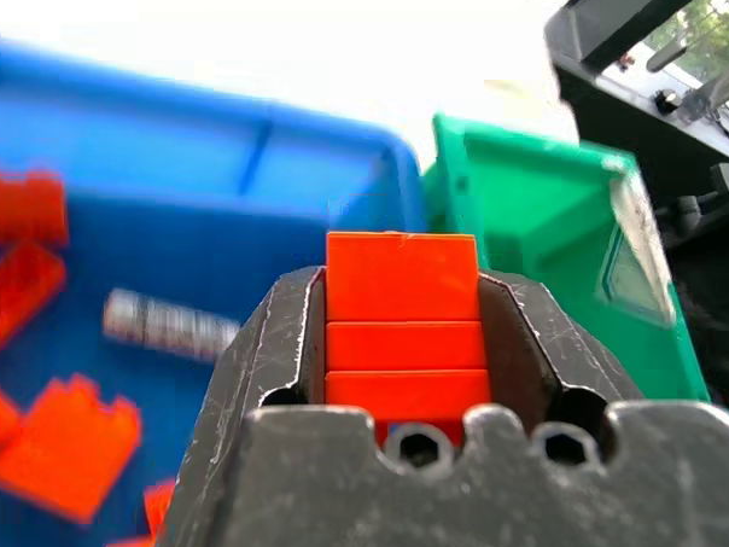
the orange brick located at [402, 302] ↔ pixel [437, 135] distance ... 5 inches
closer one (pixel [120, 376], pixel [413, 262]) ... pixel [413, 262]
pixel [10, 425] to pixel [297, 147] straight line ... 5 inches
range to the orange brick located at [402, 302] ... 4 inches
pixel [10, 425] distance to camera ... 5 inches
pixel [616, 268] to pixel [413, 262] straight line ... 7 inches
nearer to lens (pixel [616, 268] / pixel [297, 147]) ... pixel [297, 147]
